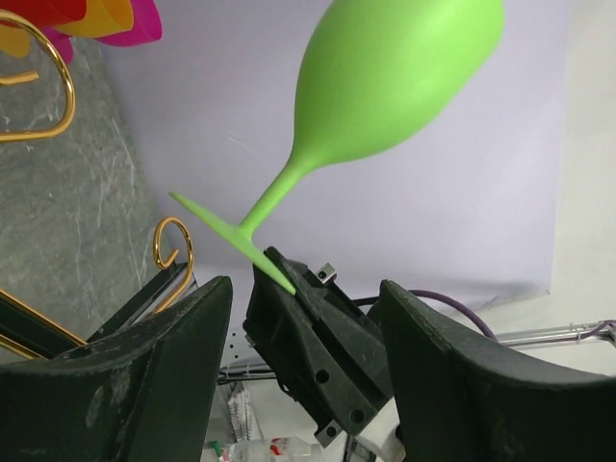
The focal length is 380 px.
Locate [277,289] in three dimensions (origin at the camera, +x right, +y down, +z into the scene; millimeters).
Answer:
(-15, 29, 194)

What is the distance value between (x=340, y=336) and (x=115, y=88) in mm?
780

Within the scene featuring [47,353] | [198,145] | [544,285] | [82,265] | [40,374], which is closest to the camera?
[40,374]

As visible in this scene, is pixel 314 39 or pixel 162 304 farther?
pixel 162 304

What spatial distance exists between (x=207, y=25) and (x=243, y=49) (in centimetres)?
8.0

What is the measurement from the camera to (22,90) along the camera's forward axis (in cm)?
51.5

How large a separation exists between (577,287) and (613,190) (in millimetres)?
253

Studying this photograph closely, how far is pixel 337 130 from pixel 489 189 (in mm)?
753

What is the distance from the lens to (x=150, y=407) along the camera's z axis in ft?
0.254

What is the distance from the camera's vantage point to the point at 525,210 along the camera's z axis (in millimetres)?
847

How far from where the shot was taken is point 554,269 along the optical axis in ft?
3.003

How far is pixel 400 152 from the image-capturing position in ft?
2.597

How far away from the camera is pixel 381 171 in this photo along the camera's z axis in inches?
31.80

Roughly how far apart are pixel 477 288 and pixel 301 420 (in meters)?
0.640

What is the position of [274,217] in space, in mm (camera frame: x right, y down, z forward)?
(-72, -37, 848)

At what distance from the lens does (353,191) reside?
825 millimetres

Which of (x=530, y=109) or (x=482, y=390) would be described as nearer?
(x=482, y=390)

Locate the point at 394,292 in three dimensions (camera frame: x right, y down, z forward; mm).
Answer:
(30, 20, 129)

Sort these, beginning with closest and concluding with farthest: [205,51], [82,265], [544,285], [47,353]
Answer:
[47,353] → [82,265] → [205,51] → [544,285]

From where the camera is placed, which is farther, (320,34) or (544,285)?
(544,285)

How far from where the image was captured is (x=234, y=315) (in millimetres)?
937

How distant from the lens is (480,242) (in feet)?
2.881

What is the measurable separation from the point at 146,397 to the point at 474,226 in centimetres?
89.1
